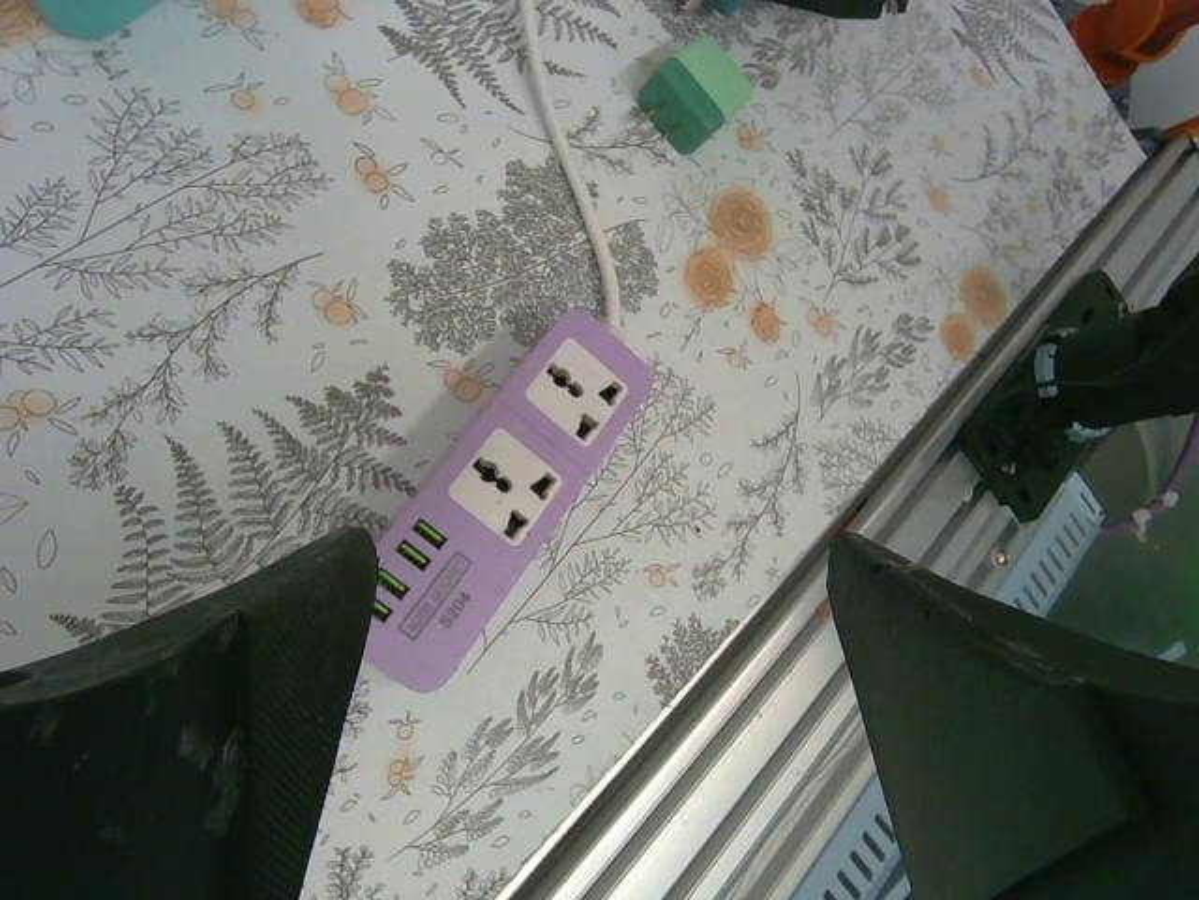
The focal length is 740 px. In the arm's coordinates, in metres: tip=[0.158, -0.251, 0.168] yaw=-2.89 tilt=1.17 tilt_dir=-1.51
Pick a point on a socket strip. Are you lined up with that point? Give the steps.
Socket strip: pixel (456, 552)
Going straight down, the gripper lands at: (455, 585)
Gap right in the picture ≈ -0.001 m
Gap up in the picture ≈ 0.013 m
Picture right, in the arm's axes = (cos(yaw), sin(yaw)) = (cos(-2.89), sin(-2.89)) = (-0.969, -0.249)
Picture up, in the arm's axes = (-sin(yaw), cos(yaw)) = (0.249, -0.969)
Move = gap right × picture right + gap up × picture up = -0.001 × (-0.969, -0.249) + 0.013 × (0.249, -0.969) = (0.004, -0.012) m
New position = tip + move = (0.158, -0.251) + (0.004, -0.012) = (0.162, -0.263) m
Length of the move = √(0.004² + (-0.012)²) = 0.013 m
Lined up (within 0.02 m)? 0.013 < 0.02, so yes
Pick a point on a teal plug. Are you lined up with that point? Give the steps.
Teal plug: pixel (694, 94)
Going straight down, the gripper lands at: (455, 585)
Gap right in the picture ≈ 0.103 m
Gap up in the picture ≈ 0.239 m
Picture right, in the arm's axes = (cos(yaw), sin(yaw)) = (cos(-2.89), sin(-2.89)) = (-0.969, -0.249)
Picture up, in the arm's axes = (-sin(yaw), cos(yaw)) = (0.249, -0.969)
Move = gap right × picture right + gap up × picture up = 0.103 × (-0.969, -0.249) + 0.239 × (0.249, -0.969) = (-0.040, -0.257) m
New position = tip + move = (0.158, -0.251) + (-0.040, -0.257) = (0.118, -0.508) m
Length of the move = √((-0.040)² + (-0.257)²) = 0.260 m
Lined up (within 0.02 m)? 0.260 ≥ 0.02, so no
